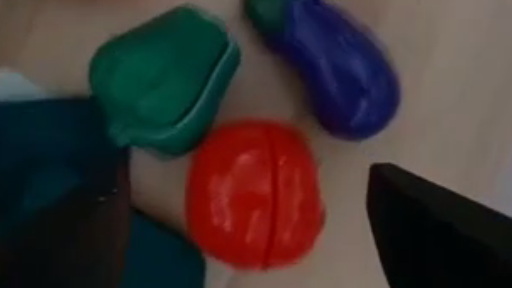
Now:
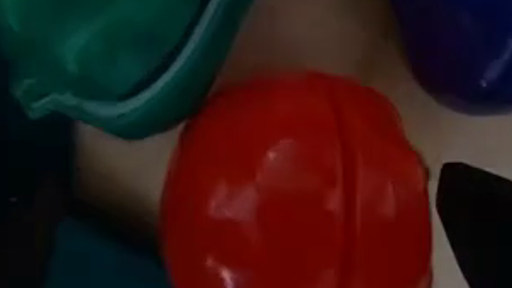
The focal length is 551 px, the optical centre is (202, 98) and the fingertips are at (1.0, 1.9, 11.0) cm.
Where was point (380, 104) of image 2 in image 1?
[294, 134]
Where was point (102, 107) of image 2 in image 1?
[154, 135]
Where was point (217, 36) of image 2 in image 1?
[213, 99]
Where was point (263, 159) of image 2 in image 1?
[234, 161]
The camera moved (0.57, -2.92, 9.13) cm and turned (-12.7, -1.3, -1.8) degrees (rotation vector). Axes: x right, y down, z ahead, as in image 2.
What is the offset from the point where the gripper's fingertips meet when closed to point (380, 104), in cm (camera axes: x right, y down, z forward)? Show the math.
In image 1: (294, 134)
Lens distortion: small
Corrected for the turn = (294, 134) rotated by (12.7, 1.3, 1.8) degrees = (309, 14)
Shift in y = 14 - 104 = -90 px
Pixels from centre = 14 - 98 = -84 px
Depth = (focal length * move down - pixels from centre * move ahead) / shift = (551 * (-2.92) - (-84) * 9.13) / (-90) = (-1608.92 - (-766.92)) / (-90) = -842 / (-90) = 9.4 cm
Right of the camera = (x - centre x) * depth / focal length = (380 - 202) * 9.4 / 551 = 3.0 cm
Down from the camera = (y - centre y) * depth / focal length = (104 - 98) * 9.4 / 551 = 0.1 cm
From the fingertips = (right, down, depth) - fingertips = (3.0, 0.1, 9.4) - (1.0, 1.9, 11.0) = (2.0, -1.8, -1.6) cm
Between the fingers? no
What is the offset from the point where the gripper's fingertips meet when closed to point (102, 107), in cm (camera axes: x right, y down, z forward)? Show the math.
In image 1: (154, 135)
Lens distortion: small
Corrected for the turn = (154, 135) rotated by (12.7, 1.3, 1.8) degrees = (167, 11)
Shift in y = 11 - 107 = -96 px
Pixels from centre = 11 - 98 = -87 px
Depth = (focal length * move down - pixels from centre * move ahead) / shift = (551 * (-2.92) - (-87) * 9.13) / (-96) = (-1608.92 - (-794.31)) / (-96) = -814.61 / (-96) = 8.5 cm
Right of the camera = (x - centre x) * depth / focal length = (102 - 202) * 8.5 / 551 = -1.5 cm
Down from the camera = (y - centre y) * depth / focal length = (107 - 98) * 8.5 / 551 = 0.1 cm
From the fingertips = (right, down, depth) - fingertips = (-1.5, 0.1, 8.5) - (1.0, 1.9, 11.0) = (-2.5, -1.8, -2.5) cm
Between the fingers? no
